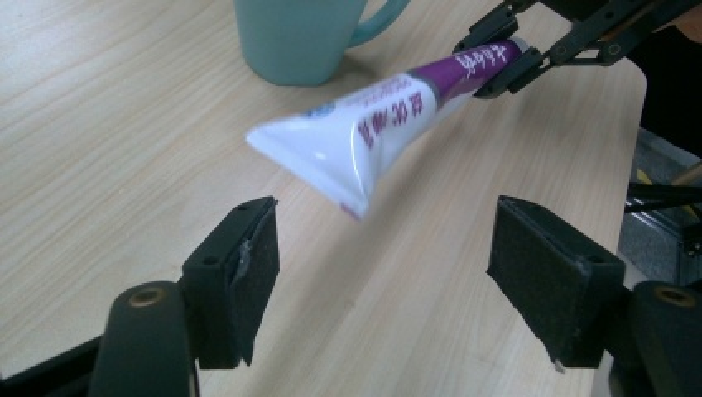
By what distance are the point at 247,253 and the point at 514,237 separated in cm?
6.5

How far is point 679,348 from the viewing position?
0.052 meters

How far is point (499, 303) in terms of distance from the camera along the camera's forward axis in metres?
0.224

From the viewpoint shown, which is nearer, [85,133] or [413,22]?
[85,133]

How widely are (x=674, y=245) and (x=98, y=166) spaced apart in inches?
61.34

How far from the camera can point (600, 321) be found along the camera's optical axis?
6.9cm

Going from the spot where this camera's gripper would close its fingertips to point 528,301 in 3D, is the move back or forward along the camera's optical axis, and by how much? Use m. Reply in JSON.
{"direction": "back", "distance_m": 0.029}

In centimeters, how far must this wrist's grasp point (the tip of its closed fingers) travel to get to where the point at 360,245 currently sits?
10.5

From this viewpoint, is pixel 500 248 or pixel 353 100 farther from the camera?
pixel 353 100

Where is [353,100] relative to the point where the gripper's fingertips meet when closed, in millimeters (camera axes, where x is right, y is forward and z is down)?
(-9, 14, -42)

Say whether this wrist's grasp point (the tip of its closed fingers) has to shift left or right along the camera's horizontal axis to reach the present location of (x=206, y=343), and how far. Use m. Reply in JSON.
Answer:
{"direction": "left", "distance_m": 0.038}

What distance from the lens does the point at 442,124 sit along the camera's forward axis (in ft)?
0.911

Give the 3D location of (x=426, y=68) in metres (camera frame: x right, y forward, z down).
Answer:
(0.031, 0.150, -0.055)

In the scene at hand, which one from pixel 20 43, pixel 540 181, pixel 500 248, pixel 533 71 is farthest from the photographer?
pixel 540 181

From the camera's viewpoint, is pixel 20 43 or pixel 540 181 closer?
pixel 20 43

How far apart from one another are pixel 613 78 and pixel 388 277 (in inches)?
13.55

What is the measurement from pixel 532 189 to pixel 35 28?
0.353 m

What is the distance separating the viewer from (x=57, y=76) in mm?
213

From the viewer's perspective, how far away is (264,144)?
11.8 cm

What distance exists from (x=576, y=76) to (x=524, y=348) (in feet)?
0.924

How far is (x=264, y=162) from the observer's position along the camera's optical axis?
0.224 m

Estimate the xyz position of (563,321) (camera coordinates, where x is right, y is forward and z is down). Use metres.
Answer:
(0.043, 0.072, 0.025)

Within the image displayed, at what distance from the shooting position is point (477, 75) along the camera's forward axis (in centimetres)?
17.3

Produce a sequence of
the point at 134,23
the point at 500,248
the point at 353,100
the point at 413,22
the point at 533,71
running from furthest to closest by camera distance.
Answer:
the point at 413,22 > the point at 134,23 > the point at 533,71 > the point at 353,100 > the point at 500,248

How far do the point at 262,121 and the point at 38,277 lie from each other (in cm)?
14.2

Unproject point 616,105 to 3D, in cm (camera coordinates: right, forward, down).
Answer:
(26.4, 35.5, -9.4)

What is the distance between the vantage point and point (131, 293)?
0.220 feet
